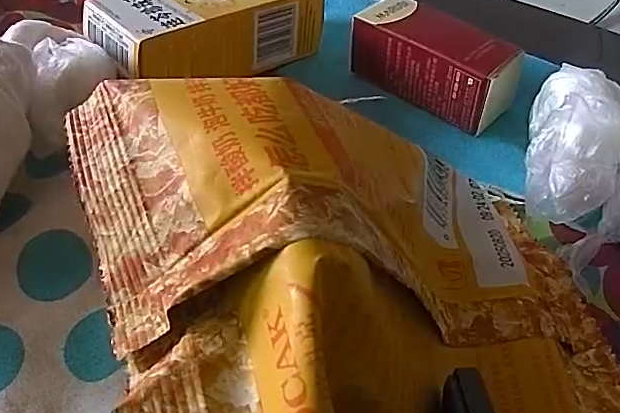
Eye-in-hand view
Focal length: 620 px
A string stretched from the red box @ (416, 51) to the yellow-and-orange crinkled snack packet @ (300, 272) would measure 6.1 in.
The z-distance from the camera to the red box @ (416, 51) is 8.6 in.
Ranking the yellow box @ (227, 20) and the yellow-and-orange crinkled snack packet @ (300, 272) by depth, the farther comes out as the yellow box.
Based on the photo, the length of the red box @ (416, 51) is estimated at 2.7 in.
